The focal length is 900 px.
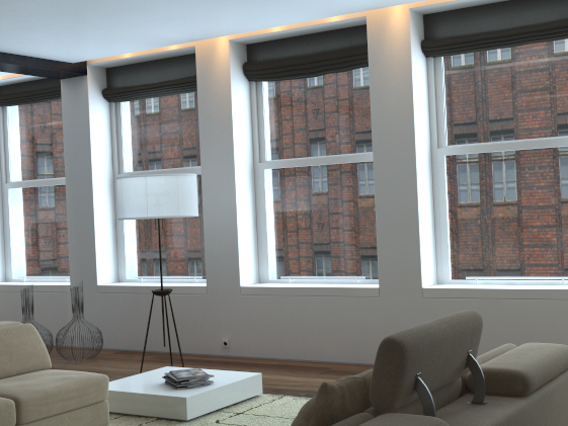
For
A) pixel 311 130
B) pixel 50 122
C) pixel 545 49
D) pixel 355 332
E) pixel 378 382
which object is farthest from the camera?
pixel 50 122

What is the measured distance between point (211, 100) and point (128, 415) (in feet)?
11.4

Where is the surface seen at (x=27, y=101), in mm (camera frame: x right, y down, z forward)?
(-2945, -1280, 10276)

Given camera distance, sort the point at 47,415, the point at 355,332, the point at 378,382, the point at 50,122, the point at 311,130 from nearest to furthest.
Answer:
the point at 378,382, the point at 47,415, the point at 355,332, the point at 311,130, the point at 50,122

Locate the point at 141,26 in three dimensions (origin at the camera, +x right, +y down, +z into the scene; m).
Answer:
(-1.22, -1.59, 7.64)

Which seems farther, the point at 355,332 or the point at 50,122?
the point at 50,122

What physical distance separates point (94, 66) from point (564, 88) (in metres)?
4.87

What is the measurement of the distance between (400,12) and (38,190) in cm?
494

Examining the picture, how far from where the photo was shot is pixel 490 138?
7.52m

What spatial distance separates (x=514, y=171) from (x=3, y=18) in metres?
4.29

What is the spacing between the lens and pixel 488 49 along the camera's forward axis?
741 centimetres

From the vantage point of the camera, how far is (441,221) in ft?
25.3

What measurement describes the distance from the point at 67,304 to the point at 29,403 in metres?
4.55

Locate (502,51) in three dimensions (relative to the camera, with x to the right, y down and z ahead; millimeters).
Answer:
(1807, -1339, 7449)

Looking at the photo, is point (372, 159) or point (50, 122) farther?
point (50, 122)

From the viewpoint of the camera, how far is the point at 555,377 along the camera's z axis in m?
3.96

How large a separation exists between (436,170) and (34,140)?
16.4ft

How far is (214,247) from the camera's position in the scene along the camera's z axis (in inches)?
339

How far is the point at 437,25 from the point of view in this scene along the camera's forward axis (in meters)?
7.65

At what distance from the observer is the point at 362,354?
779cm

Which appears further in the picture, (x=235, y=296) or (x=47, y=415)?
(x=235, y=296)

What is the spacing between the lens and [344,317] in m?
7.88

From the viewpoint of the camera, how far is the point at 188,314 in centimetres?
879
